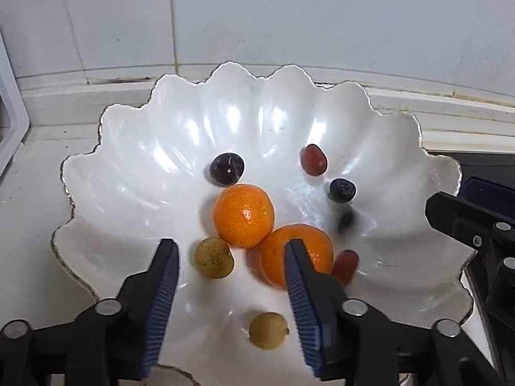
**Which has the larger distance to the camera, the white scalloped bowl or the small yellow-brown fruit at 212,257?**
the white scalloped bowl

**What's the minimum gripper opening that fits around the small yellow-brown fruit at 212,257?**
2.5 centimeters

